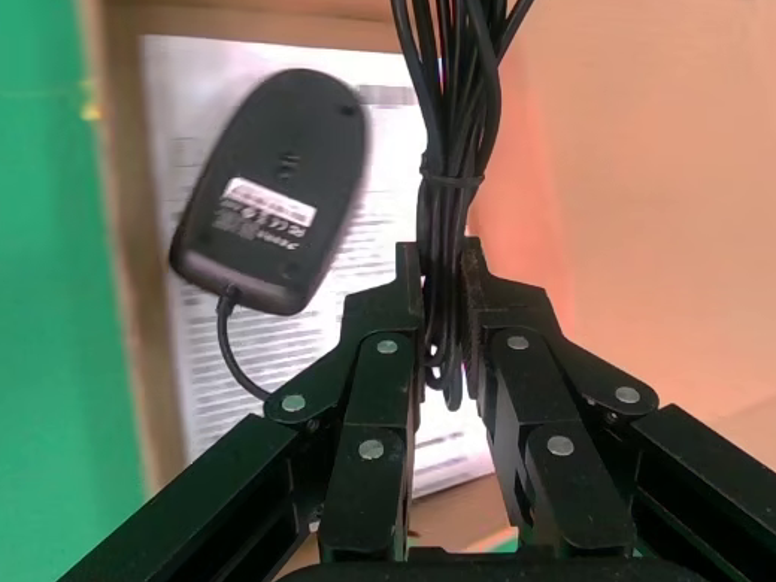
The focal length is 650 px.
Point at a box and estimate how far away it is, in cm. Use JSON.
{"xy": [109, 190], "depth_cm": 23.5}
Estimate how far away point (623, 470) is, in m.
0.10
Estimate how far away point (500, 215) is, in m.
0.32
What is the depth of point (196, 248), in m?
0.24
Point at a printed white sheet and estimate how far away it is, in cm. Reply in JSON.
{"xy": [166, 115], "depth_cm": 26.3}
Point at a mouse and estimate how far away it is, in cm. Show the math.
Position in the image: (276, 190)
Opposite edges: (209, 154), (345, 222)
Span in pixels = sqrt((345 - 209)**2 + (222 - 154)**2) = 152 px
Physical span ~ 6.0 cm
Depth = focal length * physical span / span in pixels = 650 * 6.0 / 152 = 25.7 cm
